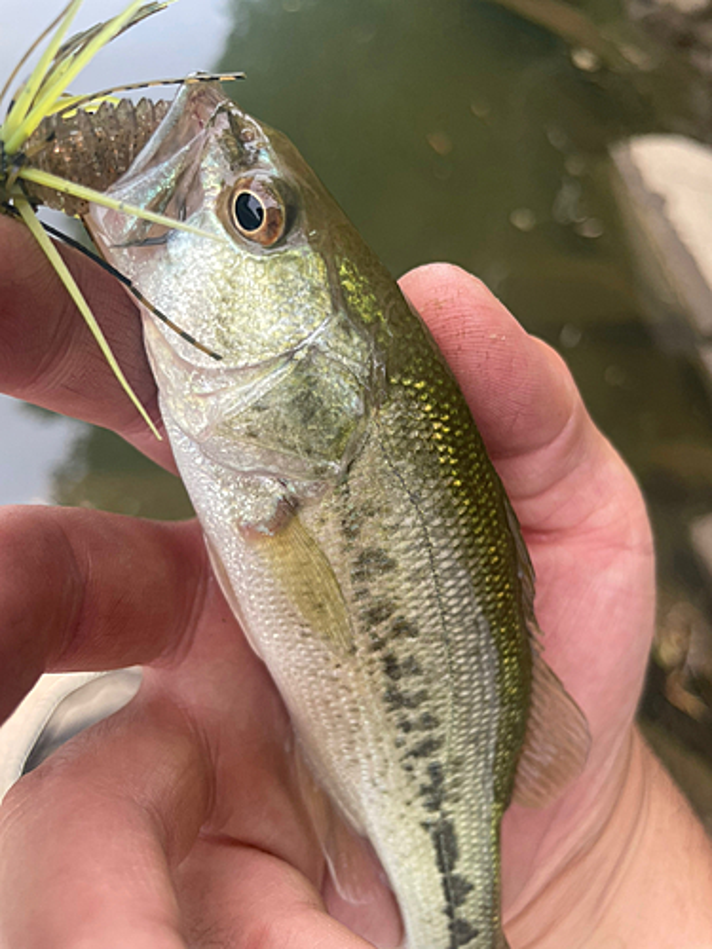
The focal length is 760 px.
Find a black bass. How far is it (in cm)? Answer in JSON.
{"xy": [340, 502], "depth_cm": 9.5}
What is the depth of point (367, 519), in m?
0.095
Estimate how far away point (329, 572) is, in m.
0.096
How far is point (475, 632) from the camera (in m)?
0.103
